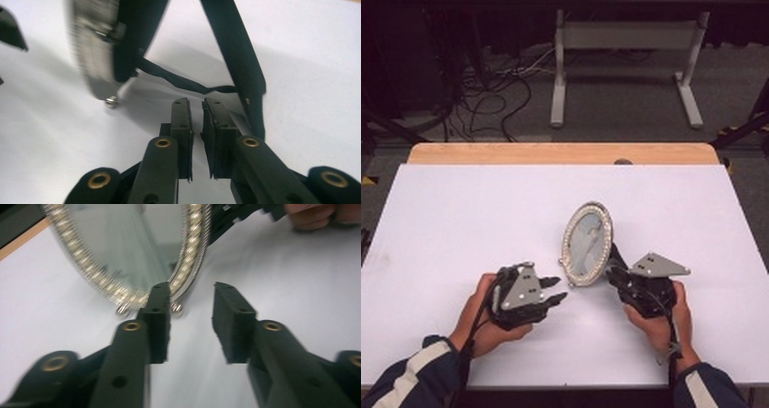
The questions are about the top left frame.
Question: The surface at (319, 23) is how far from the camera?
Answer: 234 mm

Question: The surface at (163, 116) is how far from the camera?
Answer: 149 mm

Question: The surface at (55, 158) is how far from the camera?
Answer: 128 mm

Question: The surface at (352, 57) is how far from the camera?
Answer: 189 mm

Question: The surface at (217, 49) is how far from the camera?
Answer: 203 mm

Question: The surface at (14, 113) is how far from the camera?
Answer: 153 mm

